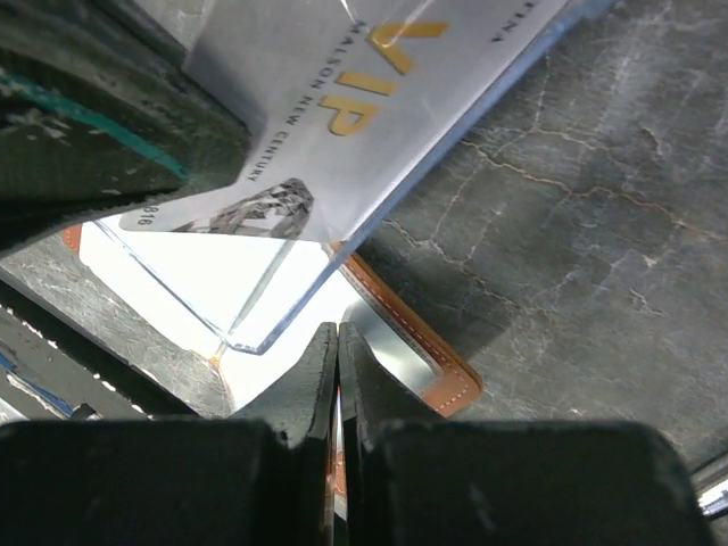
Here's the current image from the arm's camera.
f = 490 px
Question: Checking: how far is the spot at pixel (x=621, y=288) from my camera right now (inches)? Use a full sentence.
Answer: In this image, the depth of the spot at pixel (x=621, y=288) is roughly 5.0 inches.

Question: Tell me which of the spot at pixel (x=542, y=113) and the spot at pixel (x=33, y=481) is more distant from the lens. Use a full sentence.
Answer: Depth comparison of the spot at pixel (x=542, y=113) and the spot at pixel (x=33, y=481): the farther is the spot at pixel (x=542, y=113).

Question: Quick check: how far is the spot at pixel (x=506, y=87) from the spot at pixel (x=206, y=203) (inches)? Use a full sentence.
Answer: As the crow flies, the spot at pixel (x=506, y=87) to the spot at pixel (x=206, y=203) is 2.8 inches.

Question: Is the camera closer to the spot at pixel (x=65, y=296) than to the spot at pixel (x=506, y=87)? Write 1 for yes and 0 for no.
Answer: 0

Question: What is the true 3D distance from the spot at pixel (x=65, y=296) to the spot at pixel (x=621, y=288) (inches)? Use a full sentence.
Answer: Measured in 3D, the distance from the spot at pixel (x=65, y=296) to the spot at pixel (x=621, y=288) is 9.7 inches.

